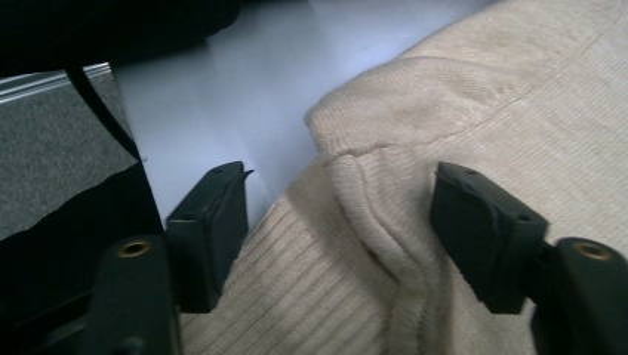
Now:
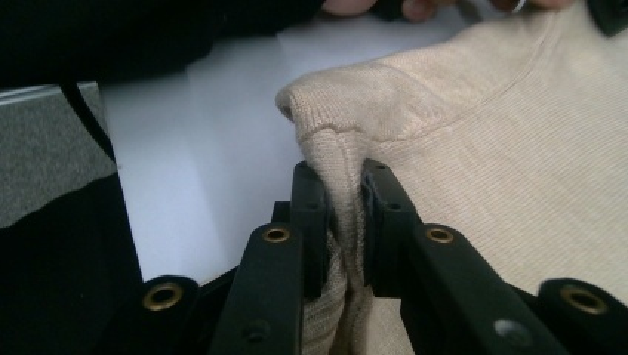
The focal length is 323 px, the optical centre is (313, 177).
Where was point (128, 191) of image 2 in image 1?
[156, 187]
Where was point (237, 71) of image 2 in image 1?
[267, 40]
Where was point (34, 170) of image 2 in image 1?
[50, 165]
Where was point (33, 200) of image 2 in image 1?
[51, 194]
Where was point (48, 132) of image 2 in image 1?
[59, 126]
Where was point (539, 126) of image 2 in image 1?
out of view
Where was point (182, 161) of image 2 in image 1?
[216, 149]
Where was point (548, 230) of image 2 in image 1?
out of view
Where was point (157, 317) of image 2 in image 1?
on the gripper
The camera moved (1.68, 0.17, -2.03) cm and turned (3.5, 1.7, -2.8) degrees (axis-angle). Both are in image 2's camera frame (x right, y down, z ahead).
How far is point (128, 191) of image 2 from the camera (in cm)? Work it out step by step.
Match in image 1: (156, 187)
Lens distortion: small
With the camera's turn undone = (156, 187) rotated by (-3.5, -1.7, 2.8) degrees = (143, 199)
Parallax in x = 143 - 128 = 15 px
Pixels from centre = 143 - 313 = -170 px
Depth = (focal length × move right - pixels from centre × move ahead) / parallax = (323 × 1.68 - (-170) × (-2.03)) / 15 = (542.64 - 345.1) / 15 = 197.54 / 15 = 13.2 cm
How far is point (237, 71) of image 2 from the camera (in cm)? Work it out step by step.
Match in image 1: (267, 40)
Lens distortion: small
With the camera's turn undone = (267, 40) rotated by (-3.5, -1.7, 2.8) degrees = (265, 60)
Parallax in x = 265 - 237 = 28 px
Pixels from centre = 265 - 313 = -48 px
Depth = (focal length × move right - pixels from centre × move ahead) / parallax = (323 × 1.68 - (-48) × (-2.03)) / 28 = (542.64 - 97.44) / 28 = 445.2 / 28 = 15.9 cm
